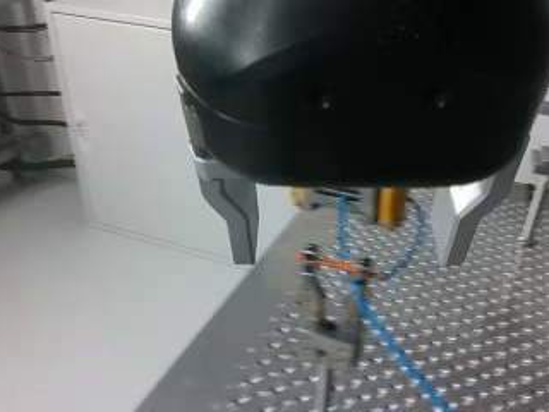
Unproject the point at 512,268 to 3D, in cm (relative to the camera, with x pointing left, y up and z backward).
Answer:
(-24.5, -6.5, -52.6)

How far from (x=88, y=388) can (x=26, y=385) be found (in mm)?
145

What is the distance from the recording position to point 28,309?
1.471m

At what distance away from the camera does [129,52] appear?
1.441 m

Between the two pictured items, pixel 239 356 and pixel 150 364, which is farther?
pixel 150 364

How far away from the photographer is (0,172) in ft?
6.531

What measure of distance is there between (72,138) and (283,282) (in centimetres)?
137.1

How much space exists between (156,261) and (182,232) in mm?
122

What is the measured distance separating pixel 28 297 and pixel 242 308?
126.0 cm

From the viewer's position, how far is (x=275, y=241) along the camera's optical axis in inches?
21.94

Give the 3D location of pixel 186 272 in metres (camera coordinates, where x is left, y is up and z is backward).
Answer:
(0.274, -0.205, -1.635)

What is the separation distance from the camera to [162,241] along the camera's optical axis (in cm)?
173.5

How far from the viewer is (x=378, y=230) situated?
0.581 metres

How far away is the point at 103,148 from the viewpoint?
164.6cm

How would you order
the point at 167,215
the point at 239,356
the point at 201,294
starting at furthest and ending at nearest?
the point at 167,215 → the point at 201,294 → the point at 239,356

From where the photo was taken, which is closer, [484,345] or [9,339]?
[484,345]

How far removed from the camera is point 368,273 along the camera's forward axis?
0.771 feet

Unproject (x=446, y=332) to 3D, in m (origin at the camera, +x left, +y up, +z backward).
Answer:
(-0.148, -0.108, -0.439)

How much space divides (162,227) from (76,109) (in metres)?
0.436

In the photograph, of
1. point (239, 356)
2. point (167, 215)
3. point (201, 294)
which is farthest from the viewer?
point (167, 215)

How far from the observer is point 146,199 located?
65.95 inches

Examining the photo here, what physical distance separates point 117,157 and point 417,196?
3.900 ft

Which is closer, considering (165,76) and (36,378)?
(36,378)
